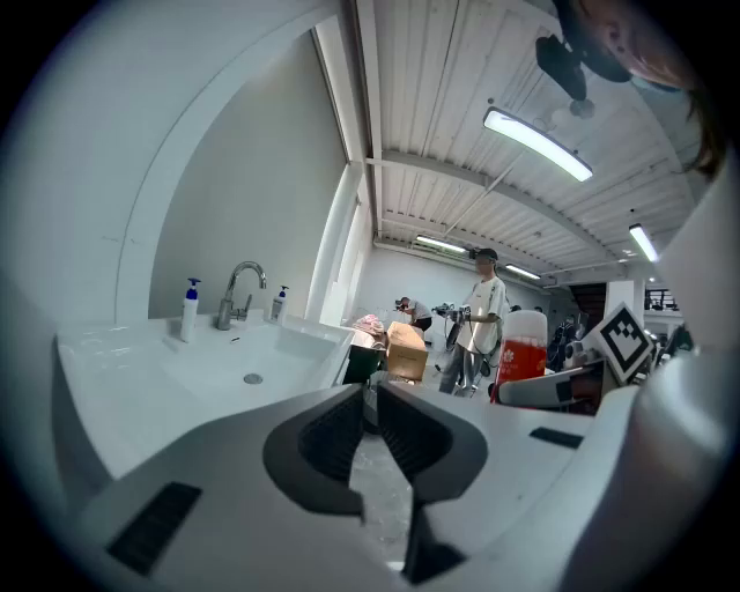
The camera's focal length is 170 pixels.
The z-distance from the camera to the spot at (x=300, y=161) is 0.96 m.
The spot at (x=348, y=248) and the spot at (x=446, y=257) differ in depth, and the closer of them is the spot at (x=348, y=248).
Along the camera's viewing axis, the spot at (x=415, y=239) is 3.96 m out.
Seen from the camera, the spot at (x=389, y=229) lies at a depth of 3.94 m.
